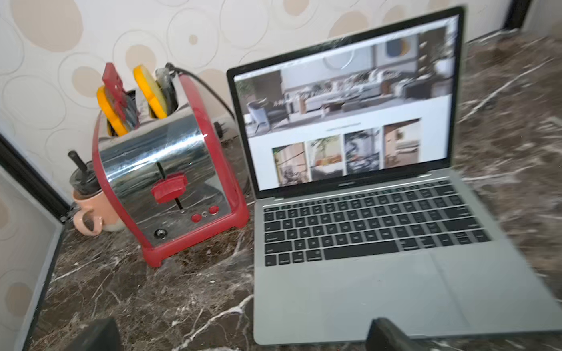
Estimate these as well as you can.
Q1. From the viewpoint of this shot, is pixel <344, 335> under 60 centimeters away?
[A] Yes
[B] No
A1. A

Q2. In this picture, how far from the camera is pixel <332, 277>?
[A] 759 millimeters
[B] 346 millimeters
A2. B

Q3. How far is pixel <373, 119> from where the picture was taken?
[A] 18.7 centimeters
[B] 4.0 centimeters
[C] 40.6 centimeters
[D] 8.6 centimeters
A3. C

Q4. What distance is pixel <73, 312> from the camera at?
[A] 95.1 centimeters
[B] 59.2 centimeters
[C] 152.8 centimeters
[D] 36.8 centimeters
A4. D

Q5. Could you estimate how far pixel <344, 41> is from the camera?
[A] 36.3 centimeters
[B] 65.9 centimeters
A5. A

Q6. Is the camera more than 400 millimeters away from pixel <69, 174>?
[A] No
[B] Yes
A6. B

